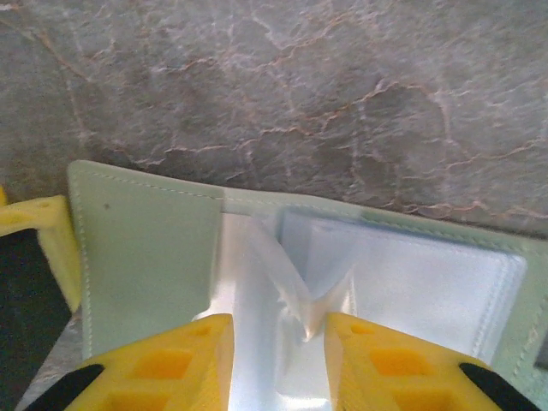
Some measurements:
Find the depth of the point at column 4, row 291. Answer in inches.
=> 3.4 inches
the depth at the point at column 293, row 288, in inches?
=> 4.5 inches
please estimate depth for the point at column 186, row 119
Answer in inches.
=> 4.3 inches
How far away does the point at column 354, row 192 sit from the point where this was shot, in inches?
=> 4.1 inches
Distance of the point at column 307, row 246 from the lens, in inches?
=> 4.4 inches
